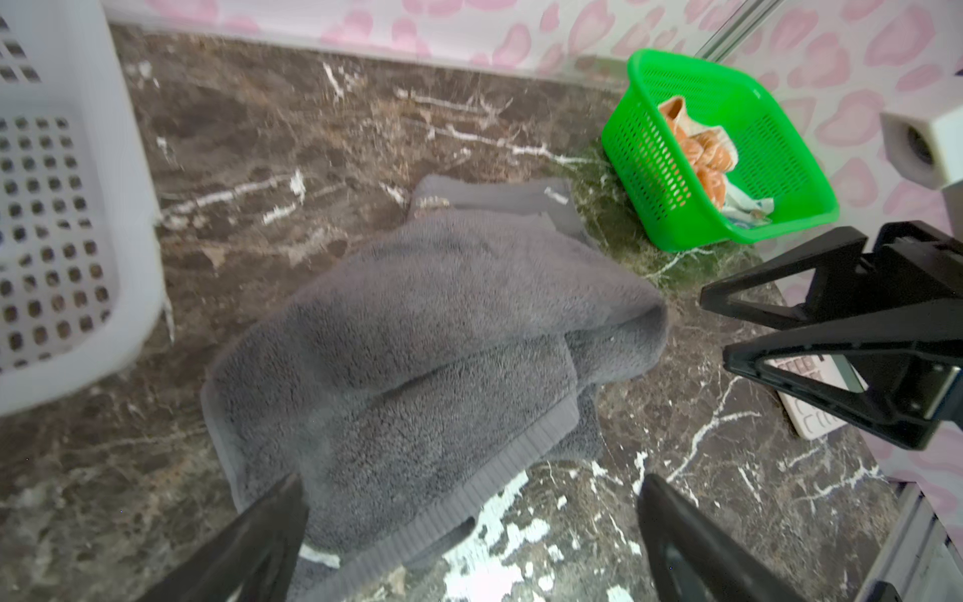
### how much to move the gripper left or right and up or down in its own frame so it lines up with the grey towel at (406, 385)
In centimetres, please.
Left by 3.7 cm; down by 5.3 cm.

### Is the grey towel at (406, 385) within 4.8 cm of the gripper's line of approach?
No.

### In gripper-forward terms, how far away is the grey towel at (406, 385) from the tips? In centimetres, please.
10.7 cm.

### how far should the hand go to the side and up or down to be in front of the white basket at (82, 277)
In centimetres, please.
Left by 24.1 cm; up by 0.5 cm.

